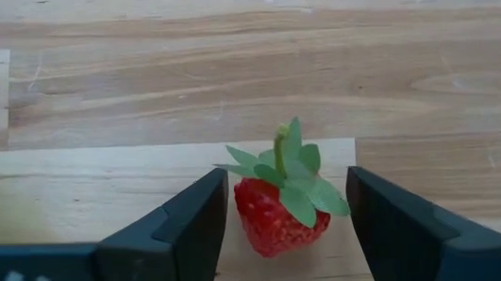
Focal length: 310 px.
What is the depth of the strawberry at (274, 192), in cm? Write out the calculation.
Physical size ≈ 2.9 cm
Edges: (237, 209), (318, 174)
Size in the image = sqrt((318 - 237)^2 + (209 - 174)^2) = 88 px
Depth = focal length * physical size / size in the image = 310 * 2.9 / 88 = 10.2 cm
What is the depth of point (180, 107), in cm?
12.6
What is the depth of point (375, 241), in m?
0.085
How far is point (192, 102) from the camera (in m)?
0.126
